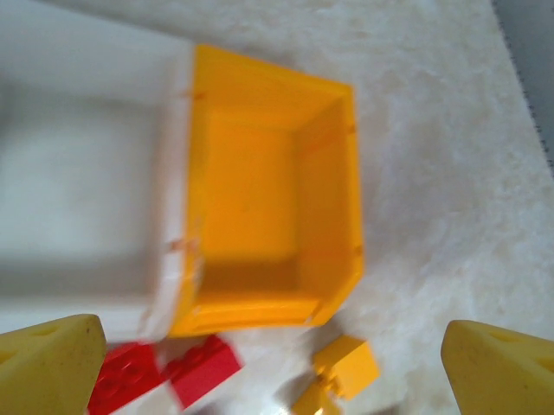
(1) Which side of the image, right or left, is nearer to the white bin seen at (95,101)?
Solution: Left
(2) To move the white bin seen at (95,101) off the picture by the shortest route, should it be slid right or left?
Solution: Left
